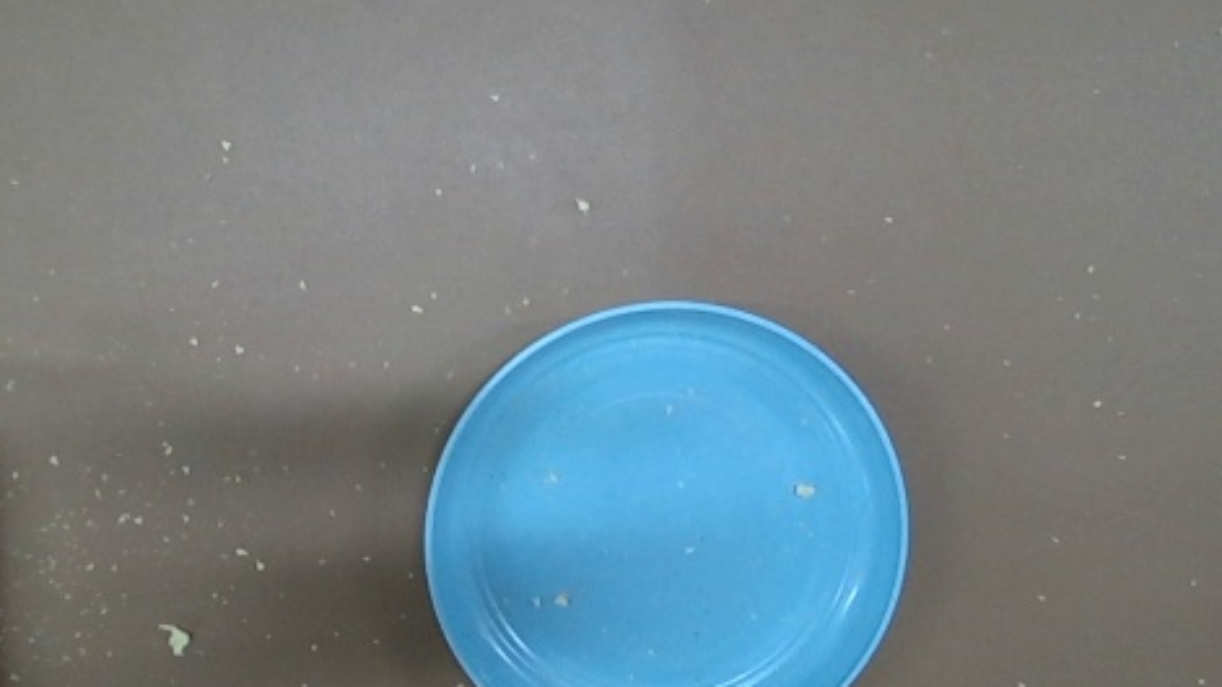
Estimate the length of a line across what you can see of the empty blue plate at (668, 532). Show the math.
Actual size ≈ 19.9 cm
Edges: (443, 625), (890, 443)
Apparent size = √((890 − 443)² + (625 − 443)²) = 483 px
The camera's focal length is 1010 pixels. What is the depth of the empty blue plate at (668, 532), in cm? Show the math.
Distance = focal length × actual size ÷ apparent size = 1010 × 19.9 ÷ 483 = 41.6 cm
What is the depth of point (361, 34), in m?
0.409
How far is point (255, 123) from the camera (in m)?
0.411
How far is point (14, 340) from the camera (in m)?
0.418
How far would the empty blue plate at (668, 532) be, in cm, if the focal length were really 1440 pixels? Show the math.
Distance = focal length × actual size ÷ apparent size = 1440 × 19.9 ÷ 483 = 59.3 cm
